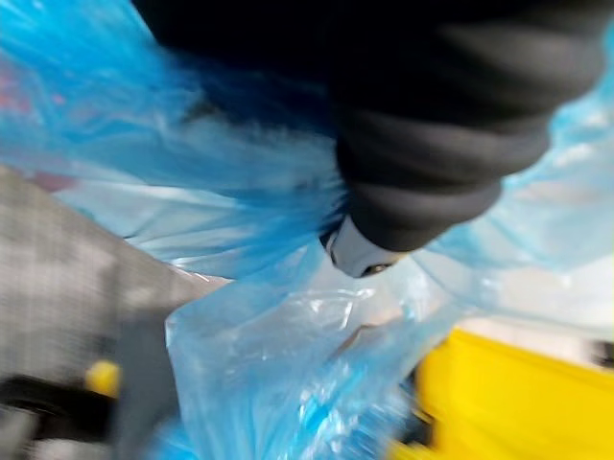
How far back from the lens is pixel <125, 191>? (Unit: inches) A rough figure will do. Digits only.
4
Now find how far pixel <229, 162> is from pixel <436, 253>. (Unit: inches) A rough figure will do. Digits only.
4
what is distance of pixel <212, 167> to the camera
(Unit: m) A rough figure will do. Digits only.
0.09
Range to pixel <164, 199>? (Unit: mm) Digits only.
97
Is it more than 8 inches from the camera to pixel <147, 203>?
No.
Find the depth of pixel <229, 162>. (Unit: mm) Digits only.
89
